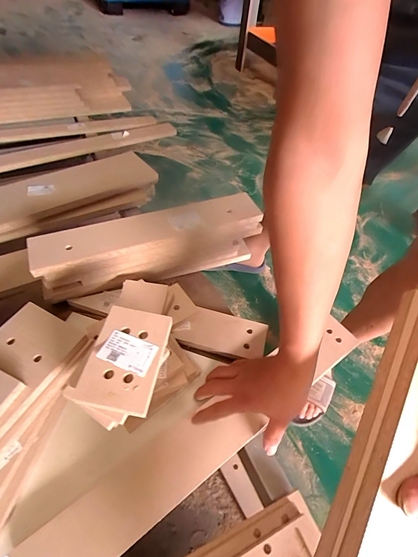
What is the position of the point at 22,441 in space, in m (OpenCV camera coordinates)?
(-0.249, 0.218, 0.395)

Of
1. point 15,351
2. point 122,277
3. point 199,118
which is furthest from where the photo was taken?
point 199,118

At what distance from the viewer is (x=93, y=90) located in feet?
3.682

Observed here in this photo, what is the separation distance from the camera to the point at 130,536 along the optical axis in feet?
1.183

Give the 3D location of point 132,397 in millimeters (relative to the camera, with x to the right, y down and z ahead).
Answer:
(-82, 127, 318)

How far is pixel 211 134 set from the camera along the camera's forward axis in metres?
1.637

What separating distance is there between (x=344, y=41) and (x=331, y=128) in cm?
5.7

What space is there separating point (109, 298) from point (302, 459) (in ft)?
1.931

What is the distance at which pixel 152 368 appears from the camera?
1.111 feet

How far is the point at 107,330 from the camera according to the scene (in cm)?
35.9

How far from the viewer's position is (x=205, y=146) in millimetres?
1543

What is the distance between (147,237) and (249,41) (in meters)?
2.282

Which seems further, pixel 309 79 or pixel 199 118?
pixel 199 118

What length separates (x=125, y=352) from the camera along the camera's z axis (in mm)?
346

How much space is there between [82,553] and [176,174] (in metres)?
1.261

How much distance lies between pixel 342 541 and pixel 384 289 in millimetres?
480

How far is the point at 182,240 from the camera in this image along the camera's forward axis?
1.860 feet

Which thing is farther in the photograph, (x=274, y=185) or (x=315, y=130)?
(x=274, y=185)

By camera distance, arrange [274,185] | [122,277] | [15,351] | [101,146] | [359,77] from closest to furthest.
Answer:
[359,77] → [274,185] → [15,351] → [122,277] → [101,146]

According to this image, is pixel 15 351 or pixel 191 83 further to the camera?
pixel 191 83

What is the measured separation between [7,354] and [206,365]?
0.981 ft

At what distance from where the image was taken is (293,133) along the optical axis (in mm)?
253

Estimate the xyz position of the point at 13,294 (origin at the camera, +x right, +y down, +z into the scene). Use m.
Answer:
(-0.389, 0.032, 0.588)
